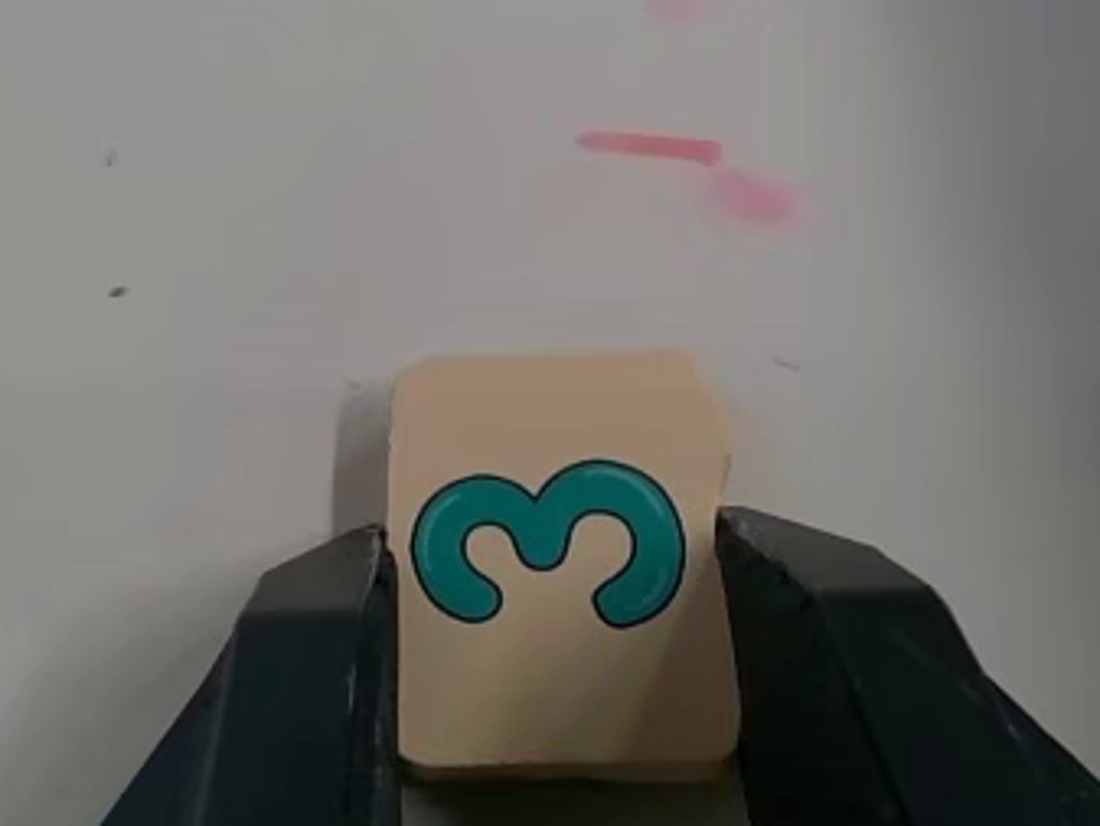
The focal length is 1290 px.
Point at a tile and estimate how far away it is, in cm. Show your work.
Pixel: (553, 478)
Endpoints: (556, 357), (567, 772)
Apparent size = √((567 - 556)² + (772 - 357)²) = 415 px
Actual size ≈ 3.3 cm
Distance = focal length × actual size / apparent size = 1290 × 3.3 / 415 = 10.3 cm
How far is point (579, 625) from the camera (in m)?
0.096
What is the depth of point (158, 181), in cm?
12.9
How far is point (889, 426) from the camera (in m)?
0.114
